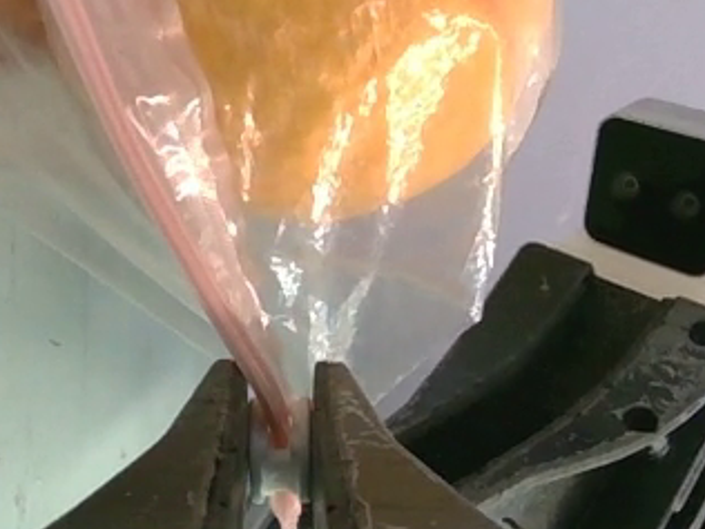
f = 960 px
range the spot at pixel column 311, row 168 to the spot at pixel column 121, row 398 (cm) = 17.2
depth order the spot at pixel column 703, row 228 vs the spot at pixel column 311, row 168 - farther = spot at pixel column 703, row 228
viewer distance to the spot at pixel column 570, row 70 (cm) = 69.5
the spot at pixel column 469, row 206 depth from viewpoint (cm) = 15.5
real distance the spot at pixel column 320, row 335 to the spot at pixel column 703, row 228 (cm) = 17.3
